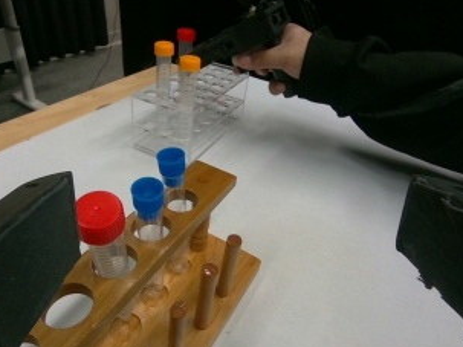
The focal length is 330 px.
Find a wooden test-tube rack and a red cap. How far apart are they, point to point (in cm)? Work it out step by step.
Wooden test-tube rack: pixel (95, 338), depth ≈ 14.8 cm
Red cap: pixel (100, 207), depth ≈ 13.5 cm
Difference across the image ≈ 6.1 cm
Depth difference = 14.8 - 13.5 = 1.3 cm
Distance = sqrt(difference across the image^2 + depth difference^2) = sqrt(6.1^2 + 1.3^2) = 6.2 cm
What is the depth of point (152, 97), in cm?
36.8
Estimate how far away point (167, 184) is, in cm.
19.5
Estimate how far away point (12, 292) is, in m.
0.06
